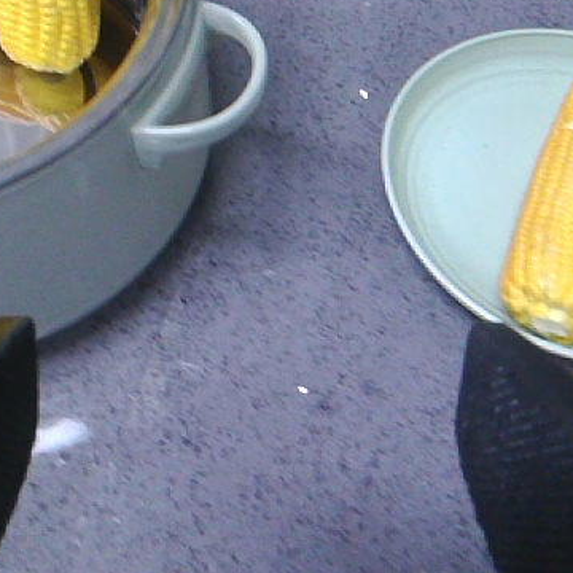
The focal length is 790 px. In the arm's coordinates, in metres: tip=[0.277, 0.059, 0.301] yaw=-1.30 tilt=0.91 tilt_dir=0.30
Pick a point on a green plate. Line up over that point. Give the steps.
Green plate: at (470, 118)
Going straight down, the gripper lands at: (255, 556)
Offset right in the picture ~ 0.116 m
Offset up in the picture ~ 0.221 m
Picture right, in the arm's axes = (cos(yaw), sin(yaw)) = (cos(-1.30), sin(-1.30)) = (0.267, -0.964)
Picture up, in the arm's axes = (-sin(yaw), cos(yaw)) = (0.964, 0.267)
Move = offset right * picture right + offset up * picture up = 0.116 * (0.267, -0.964) + 0.221 * (0.964, 0.267) = (0.244, -0.053) m
Target = tip + move = (0.277, 0.059) + (0.244, -0.053) = (0.521, 0.006) m
Distance to move = sqrt(0.244**2 + (-0.053)**2) = 0.250 m
Already lined up (within 0.02 m)? 0.250 >= 0.02, so no
